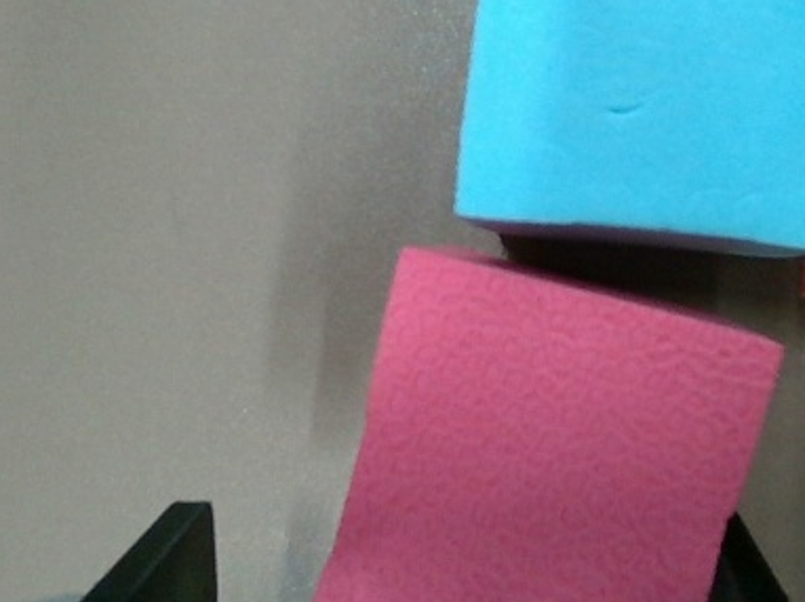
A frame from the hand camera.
Which lateral side of the pink block seen at [559, 443], as seen in the photo, are the fingertips on? Left
gripper needs to close in on the pink block seen at [559, 443] — up or down in the frame? Up
